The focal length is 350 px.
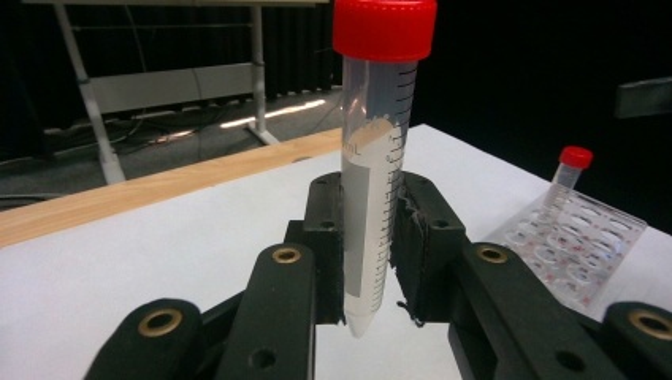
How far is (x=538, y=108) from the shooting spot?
2.926ft

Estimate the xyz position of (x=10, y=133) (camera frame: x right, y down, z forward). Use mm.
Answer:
(-1246, -218, 1308)

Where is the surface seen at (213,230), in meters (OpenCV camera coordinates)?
(-0.126, 0.041, 0.352)

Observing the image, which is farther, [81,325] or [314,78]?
[314,78]

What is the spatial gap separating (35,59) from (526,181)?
206.0 cm

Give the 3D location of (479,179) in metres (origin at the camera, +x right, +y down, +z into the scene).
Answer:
(0.201, -0.016, 0.483)

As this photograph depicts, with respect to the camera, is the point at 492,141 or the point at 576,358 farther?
the point at 492,141

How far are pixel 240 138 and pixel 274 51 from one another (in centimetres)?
71.0

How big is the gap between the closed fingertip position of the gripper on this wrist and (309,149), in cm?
45.7

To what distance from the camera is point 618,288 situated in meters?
0.33

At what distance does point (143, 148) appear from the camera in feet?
5.57

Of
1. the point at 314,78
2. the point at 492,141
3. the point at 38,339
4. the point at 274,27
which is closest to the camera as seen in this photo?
the point at 38,339

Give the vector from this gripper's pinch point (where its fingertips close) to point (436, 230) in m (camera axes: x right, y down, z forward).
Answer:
(0.011, 0.001, -0.042)

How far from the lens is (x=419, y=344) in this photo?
264mm

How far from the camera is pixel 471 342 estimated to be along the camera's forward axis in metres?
0.07

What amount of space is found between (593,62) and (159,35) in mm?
1769

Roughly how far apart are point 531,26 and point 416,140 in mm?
566

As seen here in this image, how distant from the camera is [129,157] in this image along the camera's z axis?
5.288 ft

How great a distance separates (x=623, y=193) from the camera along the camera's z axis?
0.75 m

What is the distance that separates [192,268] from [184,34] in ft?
5.97

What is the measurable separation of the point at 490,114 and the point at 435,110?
0.26 meters

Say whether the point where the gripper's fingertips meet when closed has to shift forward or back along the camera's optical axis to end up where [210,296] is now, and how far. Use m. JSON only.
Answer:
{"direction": "forward", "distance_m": 0.171}

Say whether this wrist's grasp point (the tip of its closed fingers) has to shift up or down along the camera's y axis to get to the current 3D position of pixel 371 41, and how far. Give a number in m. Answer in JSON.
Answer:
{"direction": "up", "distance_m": 0.034}

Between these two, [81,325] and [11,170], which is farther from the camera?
[11,170]

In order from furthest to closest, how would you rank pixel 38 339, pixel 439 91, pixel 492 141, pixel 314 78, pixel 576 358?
pixel 314 78 → pixel 439 91 → pixel 492 141 → pixel 38 339 → pixel 576 358

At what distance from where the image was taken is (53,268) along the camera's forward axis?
0.968 feet

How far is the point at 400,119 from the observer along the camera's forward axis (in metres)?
0.07
